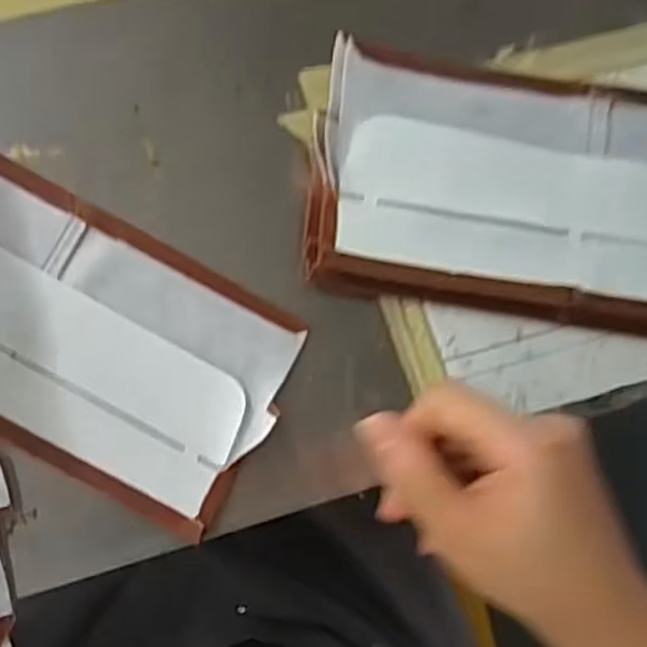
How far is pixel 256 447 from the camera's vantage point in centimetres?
31.6

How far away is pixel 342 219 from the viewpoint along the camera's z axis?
1.142ft

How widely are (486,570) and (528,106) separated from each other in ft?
0.71

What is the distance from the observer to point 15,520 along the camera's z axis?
11.28 inches

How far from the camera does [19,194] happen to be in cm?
32.5

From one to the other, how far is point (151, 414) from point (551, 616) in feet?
0.56

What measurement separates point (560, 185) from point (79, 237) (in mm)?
216

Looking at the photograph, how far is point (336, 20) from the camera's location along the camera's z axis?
0.39 meters

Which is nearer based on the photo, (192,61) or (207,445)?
(207,445)

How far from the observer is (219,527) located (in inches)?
12.00

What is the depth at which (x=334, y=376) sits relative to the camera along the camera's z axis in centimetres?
34.1

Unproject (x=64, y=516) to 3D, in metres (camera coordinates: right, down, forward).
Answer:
(-0.106, 0.078, 0.292)

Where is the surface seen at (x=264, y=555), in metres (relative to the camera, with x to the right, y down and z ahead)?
(-0.040, 0.160, 0.506)

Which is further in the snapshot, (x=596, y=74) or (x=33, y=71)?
(x=596, y=74)

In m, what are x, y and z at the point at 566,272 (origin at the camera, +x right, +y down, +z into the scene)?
(0.105, -0.018, 0.372)

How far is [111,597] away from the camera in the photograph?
0.45 m

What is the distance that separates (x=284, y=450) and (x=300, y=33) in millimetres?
190

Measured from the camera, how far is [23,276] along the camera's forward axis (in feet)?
1.03

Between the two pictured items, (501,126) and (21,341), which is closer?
(21,341)

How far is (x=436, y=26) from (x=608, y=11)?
85 millimetres

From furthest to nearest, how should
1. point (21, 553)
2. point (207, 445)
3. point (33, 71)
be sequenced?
point (33, 71), point (207, 445), point (21, 553)

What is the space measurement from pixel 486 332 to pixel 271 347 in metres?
0.10

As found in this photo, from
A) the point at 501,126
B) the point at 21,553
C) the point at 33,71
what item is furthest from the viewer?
the point at 501,126
